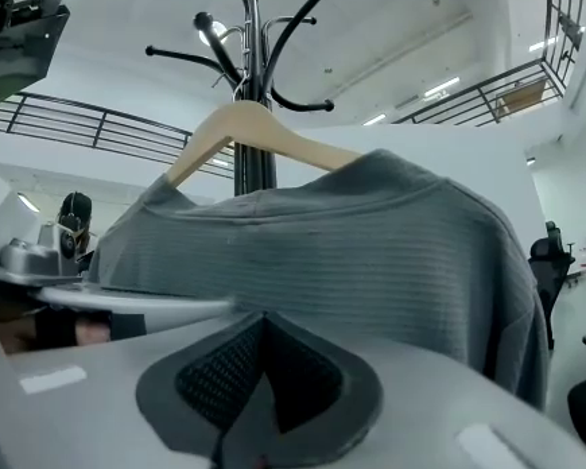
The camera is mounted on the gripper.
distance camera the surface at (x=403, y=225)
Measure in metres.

0.117

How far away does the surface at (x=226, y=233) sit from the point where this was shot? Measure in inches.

5.6

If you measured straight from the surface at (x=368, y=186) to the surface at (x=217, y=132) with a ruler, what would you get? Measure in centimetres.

15.1

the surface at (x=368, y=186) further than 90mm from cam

yes

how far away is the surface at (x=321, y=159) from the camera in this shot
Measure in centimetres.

15.5

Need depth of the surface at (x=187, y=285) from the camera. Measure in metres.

0.140

